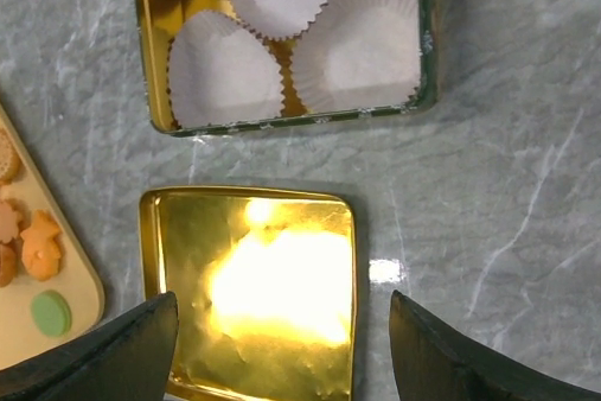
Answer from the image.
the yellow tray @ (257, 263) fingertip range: 19.5 cm
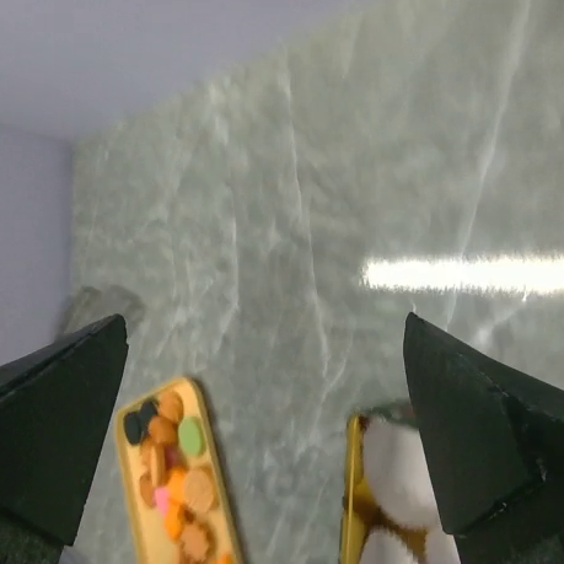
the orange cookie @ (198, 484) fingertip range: 44.1 cm
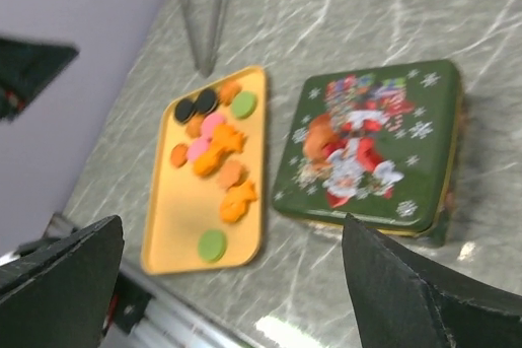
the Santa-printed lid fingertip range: 26.9 cm
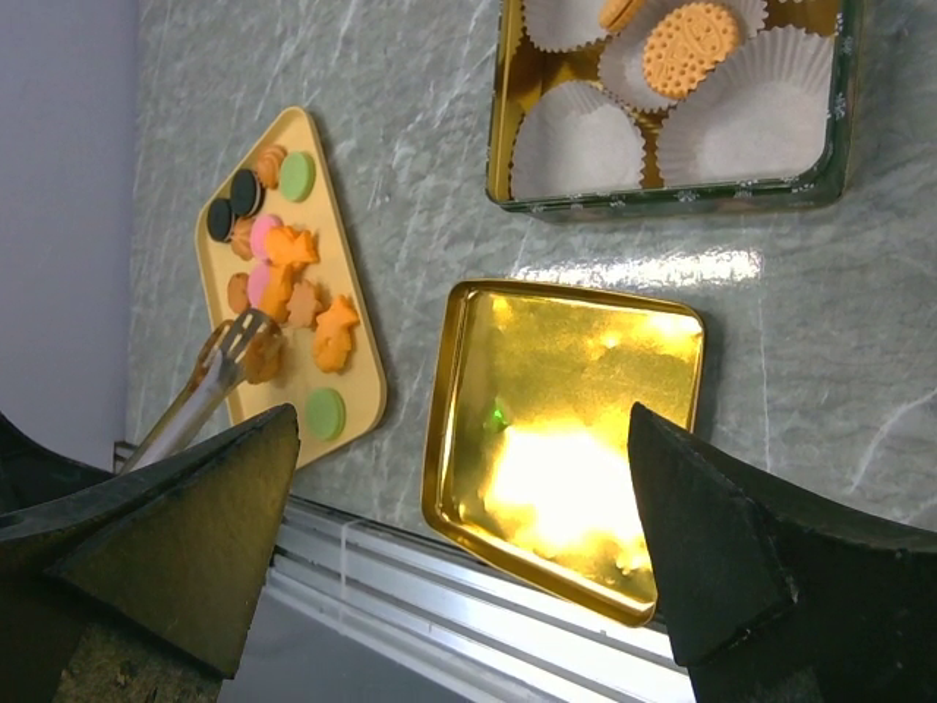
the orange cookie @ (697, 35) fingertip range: 25.0 cm
